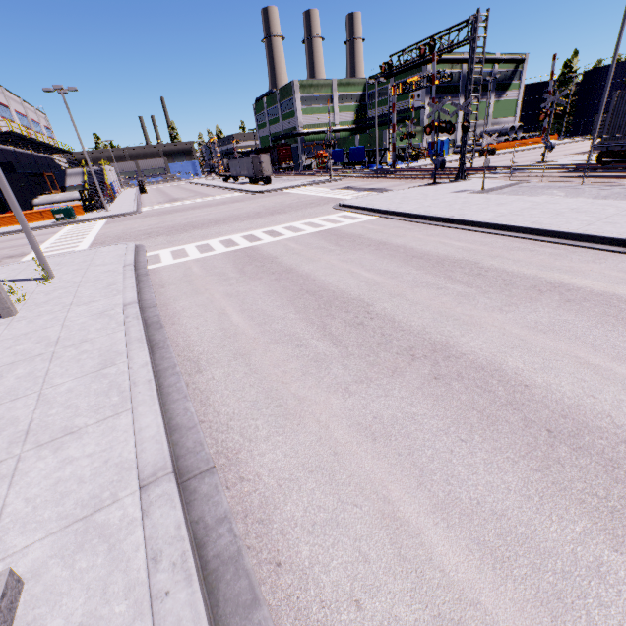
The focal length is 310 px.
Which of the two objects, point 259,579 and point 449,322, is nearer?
point 259,579

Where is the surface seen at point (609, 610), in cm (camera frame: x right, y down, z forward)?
(212, 213, 225)

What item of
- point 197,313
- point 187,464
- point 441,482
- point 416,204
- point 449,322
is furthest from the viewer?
point 416,204

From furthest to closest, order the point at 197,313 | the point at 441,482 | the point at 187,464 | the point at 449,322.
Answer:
1. the point at 197,313
2. the point at 449,322
3. the point at 187,464
4. the point at 441,482

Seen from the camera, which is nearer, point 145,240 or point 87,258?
point 87,258

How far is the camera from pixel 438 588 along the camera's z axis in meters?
2.47

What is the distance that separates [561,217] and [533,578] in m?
12.0

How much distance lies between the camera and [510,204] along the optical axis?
13.5 metres

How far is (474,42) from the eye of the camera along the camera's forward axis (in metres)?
18.3

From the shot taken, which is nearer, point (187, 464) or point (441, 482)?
point (441, 482)

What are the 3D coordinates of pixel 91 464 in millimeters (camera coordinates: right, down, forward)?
(-2525, 1718, 3585)

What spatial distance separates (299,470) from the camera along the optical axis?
352 centimetres

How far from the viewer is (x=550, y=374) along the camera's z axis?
4.44 meters

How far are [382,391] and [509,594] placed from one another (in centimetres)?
240

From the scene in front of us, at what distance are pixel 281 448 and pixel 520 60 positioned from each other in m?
79.4

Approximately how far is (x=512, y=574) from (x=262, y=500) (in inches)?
88.3

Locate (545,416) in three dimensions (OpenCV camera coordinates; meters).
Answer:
(2.81, 1.25, 3.81)

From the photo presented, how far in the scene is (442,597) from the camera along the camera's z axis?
2415mm

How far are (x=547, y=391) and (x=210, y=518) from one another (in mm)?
4364

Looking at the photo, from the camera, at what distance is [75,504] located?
3157 mm

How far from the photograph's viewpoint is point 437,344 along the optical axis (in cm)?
537

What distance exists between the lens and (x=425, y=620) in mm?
2311

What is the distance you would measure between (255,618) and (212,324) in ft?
17.6
